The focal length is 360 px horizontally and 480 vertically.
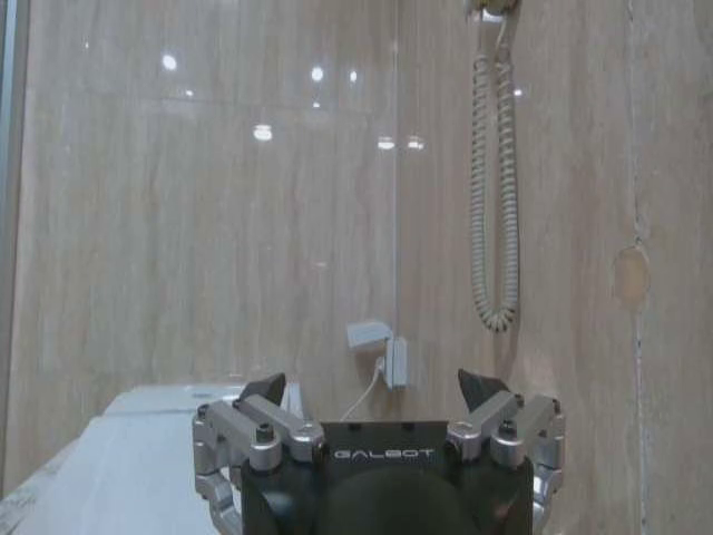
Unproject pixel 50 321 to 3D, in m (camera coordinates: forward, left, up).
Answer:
(0.947, 0.815, -0.093)

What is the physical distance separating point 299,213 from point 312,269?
0.425 ft

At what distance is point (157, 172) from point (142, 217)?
0.106 metres

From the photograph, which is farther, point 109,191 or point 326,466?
point 109,191

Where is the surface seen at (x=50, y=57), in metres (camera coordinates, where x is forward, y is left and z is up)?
(1.015, 0.871, 0.459)

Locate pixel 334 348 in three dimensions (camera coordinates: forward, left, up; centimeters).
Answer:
(103.9, 7.2, -15.8)

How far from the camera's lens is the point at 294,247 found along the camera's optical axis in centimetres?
105.2

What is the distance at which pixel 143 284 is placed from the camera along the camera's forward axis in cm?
98.7

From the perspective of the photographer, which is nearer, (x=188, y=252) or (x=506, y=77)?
(x=506, y=77)

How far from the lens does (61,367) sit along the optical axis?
93.9cm

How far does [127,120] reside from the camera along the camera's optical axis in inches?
40.28

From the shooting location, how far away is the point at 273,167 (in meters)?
1.067

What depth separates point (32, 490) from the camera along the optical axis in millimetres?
589

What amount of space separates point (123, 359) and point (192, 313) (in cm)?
19.5

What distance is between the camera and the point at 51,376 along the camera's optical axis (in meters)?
0.934

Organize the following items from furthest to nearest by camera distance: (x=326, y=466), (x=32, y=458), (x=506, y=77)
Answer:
(x=32, y=458), (x=506, y=77), (x=326, y=466)

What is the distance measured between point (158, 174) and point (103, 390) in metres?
0.461

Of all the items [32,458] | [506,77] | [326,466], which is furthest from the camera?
[32,458]

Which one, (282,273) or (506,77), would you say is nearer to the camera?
(506,77)

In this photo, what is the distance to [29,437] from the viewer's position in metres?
0.913

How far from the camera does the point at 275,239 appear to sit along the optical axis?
104.7 cm

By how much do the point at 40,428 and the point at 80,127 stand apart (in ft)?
2.001

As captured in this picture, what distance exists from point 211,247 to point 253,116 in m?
0.318
